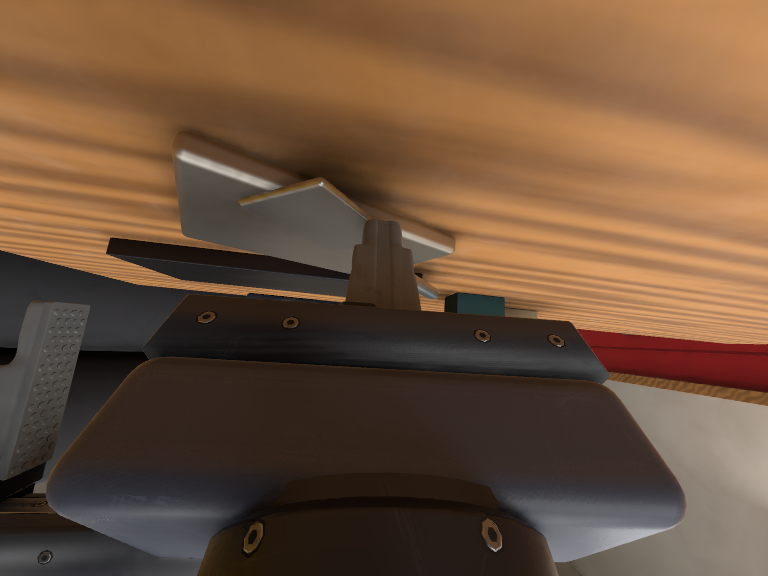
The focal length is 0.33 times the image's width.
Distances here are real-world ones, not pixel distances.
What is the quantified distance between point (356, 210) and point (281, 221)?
5.2cm

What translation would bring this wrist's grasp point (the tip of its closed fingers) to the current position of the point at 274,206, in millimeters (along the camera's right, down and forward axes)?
(-57, -13, -13)

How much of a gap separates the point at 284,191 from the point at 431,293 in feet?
0.715

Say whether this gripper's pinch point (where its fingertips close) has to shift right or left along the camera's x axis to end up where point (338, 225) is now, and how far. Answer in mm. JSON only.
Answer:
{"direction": "left", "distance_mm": 26}

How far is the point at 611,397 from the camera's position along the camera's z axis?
0.206 feet

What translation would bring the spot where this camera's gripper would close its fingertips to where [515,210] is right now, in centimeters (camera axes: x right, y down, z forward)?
(8.2, -1.7, 0.9)

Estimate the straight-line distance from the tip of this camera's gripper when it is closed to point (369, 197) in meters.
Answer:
0.028

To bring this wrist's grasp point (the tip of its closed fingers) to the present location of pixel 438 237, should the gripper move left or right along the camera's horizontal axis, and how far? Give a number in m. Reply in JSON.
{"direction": "right", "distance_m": 0.041}

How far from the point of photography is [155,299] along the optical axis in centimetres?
82.1

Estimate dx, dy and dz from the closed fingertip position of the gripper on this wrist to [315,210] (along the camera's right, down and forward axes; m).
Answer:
(-0.035, -0.011, -0.012)

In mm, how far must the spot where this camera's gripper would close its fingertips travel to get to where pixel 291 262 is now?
193

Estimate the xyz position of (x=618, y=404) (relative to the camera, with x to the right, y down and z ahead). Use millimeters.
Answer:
(52, 26, 62)

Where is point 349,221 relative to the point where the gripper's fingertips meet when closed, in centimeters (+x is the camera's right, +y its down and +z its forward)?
(-1.8, -0.8, -0.2)

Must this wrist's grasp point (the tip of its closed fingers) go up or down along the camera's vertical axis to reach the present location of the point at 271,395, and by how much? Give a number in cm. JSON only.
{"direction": "down", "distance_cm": 5.1}

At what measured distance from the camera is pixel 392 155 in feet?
0.426

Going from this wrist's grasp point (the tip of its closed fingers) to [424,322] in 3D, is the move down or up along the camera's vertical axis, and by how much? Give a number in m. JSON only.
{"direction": "down", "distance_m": 0.040}

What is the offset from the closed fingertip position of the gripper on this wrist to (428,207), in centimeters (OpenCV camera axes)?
(3.0, -2.1, 1.5)

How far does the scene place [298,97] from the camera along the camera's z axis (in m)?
0.102

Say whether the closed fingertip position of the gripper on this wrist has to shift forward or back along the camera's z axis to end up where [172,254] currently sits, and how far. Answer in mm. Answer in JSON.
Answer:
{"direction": "forward", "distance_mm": 146}
